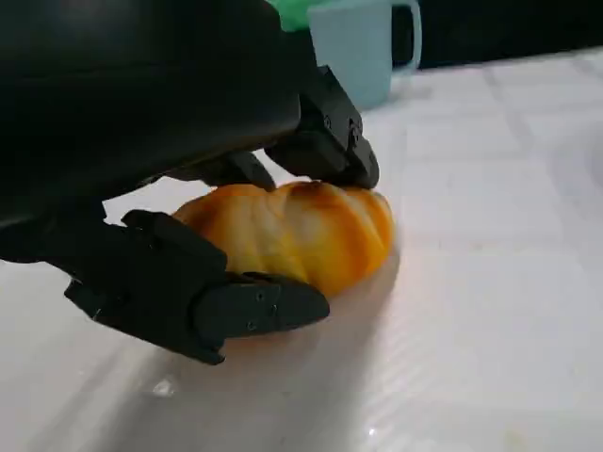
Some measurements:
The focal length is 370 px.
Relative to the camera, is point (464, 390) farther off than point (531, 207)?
No

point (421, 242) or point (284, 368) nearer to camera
point (284, 368)

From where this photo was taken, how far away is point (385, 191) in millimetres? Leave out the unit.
242

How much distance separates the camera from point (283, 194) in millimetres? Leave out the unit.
141

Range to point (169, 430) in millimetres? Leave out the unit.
129

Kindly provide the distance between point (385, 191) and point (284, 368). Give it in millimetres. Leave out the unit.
140

